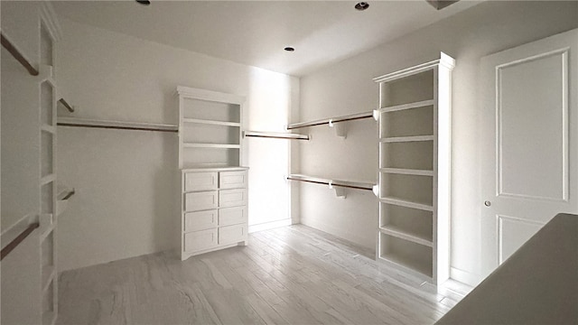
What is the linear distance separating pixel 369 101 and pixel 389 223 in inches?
59.9

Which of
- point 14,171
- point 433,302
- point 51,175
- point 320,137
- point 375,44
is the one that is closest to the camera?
point 14,171

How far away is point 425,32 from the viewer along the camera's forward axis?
8.63 ft

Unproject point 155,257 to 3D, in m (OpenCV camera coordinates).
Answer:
(-1.56, 1.12, 2.93)

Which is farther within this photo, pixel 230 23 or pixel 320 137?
pixel 320 137

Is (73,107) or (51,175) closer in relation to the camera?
(51,175)

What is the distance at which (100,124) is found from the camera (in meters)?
2.49

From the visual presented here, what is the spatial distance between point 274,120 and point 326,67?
1.14 metres

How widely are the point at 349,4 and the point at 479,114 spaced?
1.53m

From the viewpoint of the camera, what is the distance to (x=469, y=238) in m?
2.32

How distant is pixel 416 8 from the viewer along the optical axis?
7.57 ft

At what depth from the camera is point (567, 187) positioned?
1757 mm

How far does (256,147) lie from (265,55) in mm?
1319

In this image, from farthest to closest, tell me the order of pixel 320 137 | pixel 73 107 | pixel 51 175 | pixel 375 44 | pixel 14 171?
1. pixel 320 137
2. pixel 375 44
3. pixel 73 107
4. pixel 51 175
5. pixel 14 171

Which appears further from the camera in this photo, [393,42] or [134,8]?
[393,42]

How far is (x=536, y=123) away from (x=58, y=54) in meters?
4.29

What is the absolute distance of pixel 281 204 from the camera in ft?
13.5

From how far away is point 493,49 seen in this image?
7.13ft

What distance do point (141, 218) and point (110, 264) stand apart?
1.76 feet

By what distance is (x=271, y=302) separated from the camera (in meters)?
2.07

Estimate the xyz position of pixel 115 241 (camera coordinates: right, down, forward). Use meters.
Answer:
(-1.95, 0.89, 2.81)

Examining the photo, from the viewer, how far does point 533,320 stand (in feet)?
1.00

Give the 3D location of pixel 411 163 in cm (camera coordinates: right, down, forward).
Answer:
(135, 1, 275)
